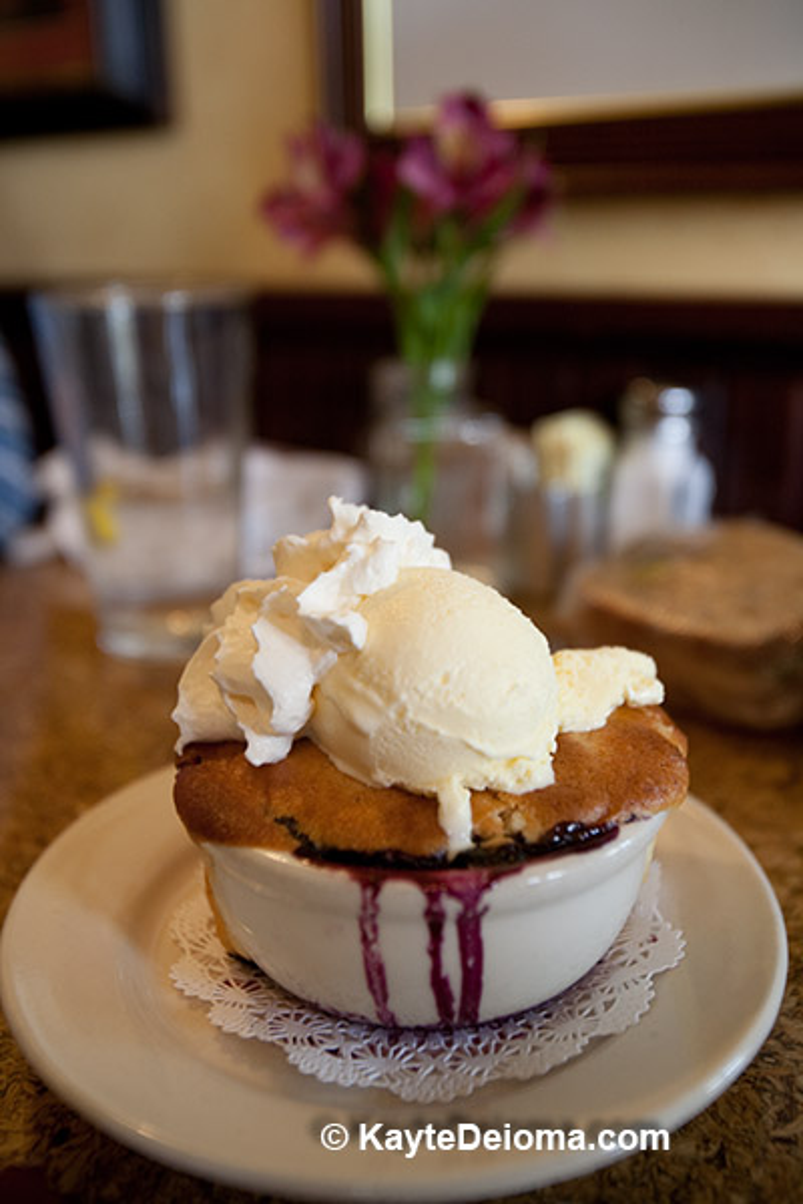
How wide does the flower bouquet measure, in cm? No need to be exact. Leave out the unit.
11
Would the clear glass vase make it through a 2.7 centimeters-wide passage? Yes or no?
No
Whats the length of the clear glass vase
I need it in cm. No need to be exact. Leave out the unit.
11
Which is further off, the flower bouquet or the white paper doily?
flower bouquet
